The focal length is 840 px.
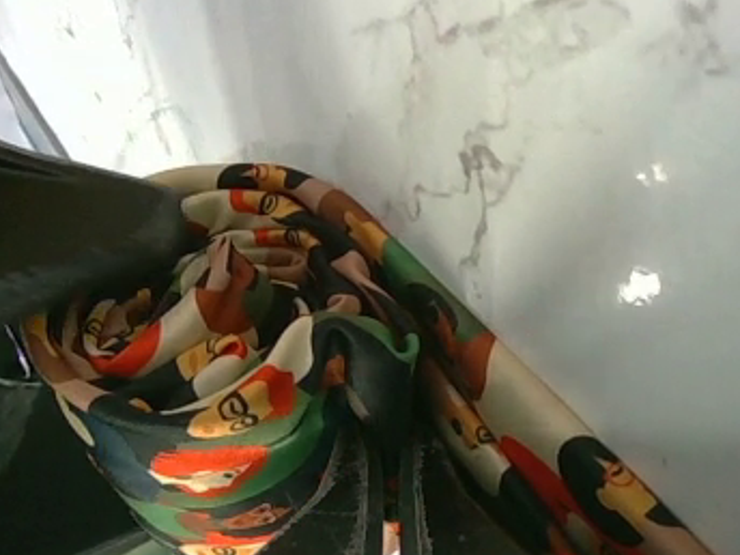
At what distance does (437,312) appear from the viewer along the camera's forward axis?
0.124 meters

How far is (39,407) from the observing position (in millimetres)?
198

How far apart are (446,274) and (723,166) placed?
59 millimetres

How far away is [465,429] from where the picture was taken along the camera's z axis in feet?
0.392

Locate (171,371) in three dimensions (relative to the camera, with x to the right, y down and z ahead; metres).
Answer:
(-0.030, 0.014, 0.127)

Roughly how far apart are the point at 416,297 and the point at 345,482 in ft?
0.102

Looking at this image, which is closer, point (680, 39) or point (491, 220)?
point (680, 39)

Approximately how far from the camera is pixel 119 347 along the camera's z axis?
130 millimetres

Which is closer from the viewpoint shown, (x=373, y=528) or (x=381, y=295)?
(x=373, y=528)

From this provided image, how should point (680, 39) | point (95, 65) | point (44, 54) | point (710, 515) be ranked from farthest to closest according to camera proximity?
point (44, 54) > point (95, 65) > point (710, 515) > point (680, 39)

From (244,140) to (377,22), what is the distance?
8.2 cm

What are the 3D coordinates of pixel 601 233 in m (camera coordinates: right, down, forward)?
(0.024, -0.004, 0.085)

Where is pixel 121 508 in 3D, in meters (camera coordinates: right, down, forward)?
(-0.052, 0.049, 0.177)

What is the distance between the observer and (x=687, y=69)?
6.6 cm

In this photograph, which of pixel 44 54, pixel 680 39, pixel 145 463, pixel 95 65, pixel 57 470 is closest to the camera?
pixel 680 39

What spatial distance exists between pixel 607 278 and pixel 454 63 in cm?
3.0

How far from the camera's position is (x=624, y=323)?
88 millimetres

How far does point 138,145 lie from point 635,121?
0.256 m

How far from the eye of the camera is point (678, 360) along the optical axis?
0.270ft

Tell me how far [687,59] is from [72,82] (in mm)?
360

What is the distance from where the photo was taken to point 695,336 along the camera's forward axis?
79 millimetres

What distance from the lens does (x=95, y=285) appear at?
0.129 meters

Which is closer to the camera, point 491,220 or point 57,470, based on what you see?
point 491,220
